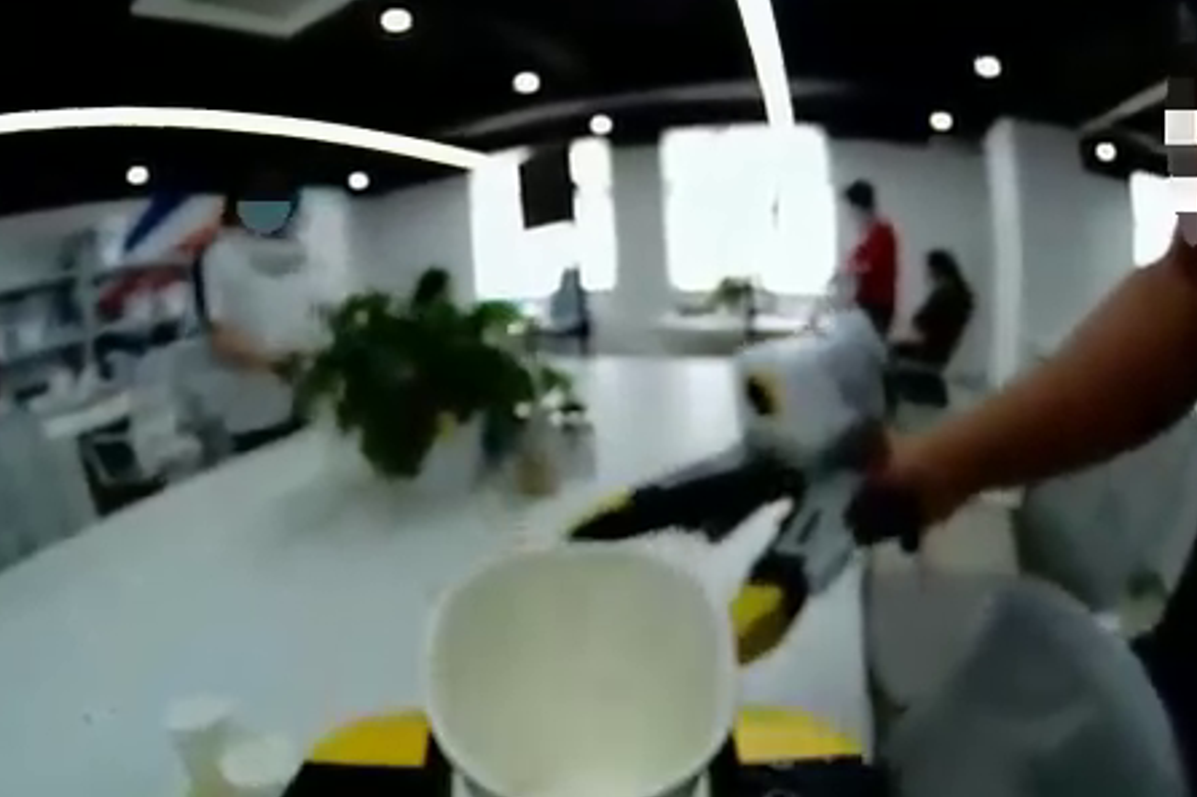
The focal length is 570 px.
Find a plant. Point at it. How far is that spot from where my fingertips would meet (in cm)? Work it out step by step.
Where the fingertips would meet: at (552, 689), depth: about 12.4 cm
Plant: at (414, 366), depth: about 69.7 cm
Ahead = object depth - fingertip depth = 69.7 - 12.4 = 57.3 cm
Right of the fingertips: about -18.5 cm
Down from the fingertips: about -18.0 cm
Total distance = sqrt(ahead^2 + right^2 + down^2) = sqrt(57.3^2 + (-18.5)^2 + (-18.0)^2) = 62.8 cm
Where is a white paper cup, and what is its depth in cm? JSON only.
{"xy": [581, 656], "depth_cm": 11.0}
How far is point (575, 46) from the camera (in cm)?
335.7
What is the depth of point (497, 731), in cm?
10.2
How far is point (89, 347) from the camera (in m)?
3.435
